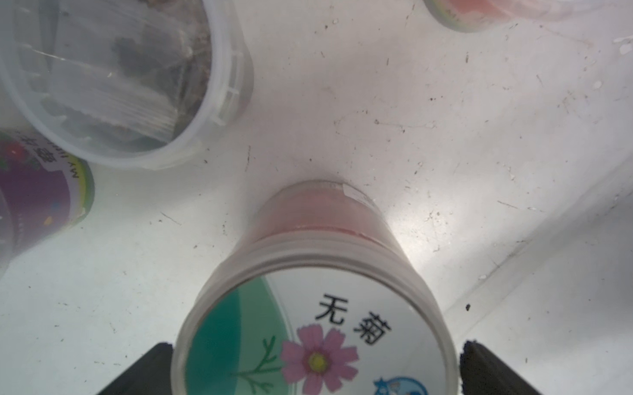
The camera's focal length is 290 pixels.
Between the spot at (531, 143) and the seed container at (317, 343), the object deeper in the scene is the spot at (531, 143).
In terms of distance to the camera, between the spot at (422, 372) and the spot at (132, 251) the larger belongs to the spot at (132, 251).
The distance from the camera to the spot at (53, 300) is 18 centimeters.
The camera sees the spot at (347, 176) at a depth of 16 centimeters.
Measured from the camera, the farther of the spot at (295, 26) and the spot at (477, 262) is the spot at (477, 262).
